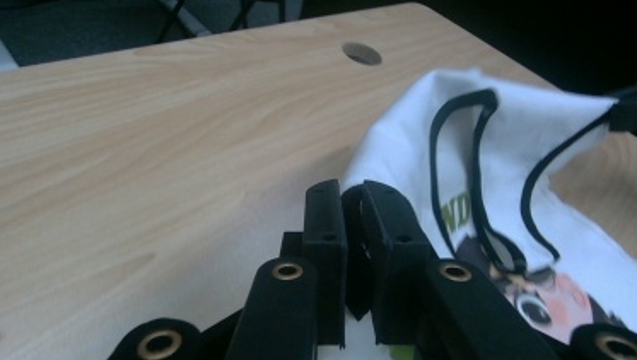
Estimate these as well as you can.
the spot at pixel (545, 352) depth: 5cm
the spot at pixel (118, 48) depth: 149cm
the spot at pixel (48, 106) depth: 26cm
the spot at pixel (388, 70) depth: 43cm
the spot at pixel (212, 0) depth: 190cm
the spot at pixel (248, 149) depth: 28cm
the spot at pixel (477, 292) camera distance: 6cm
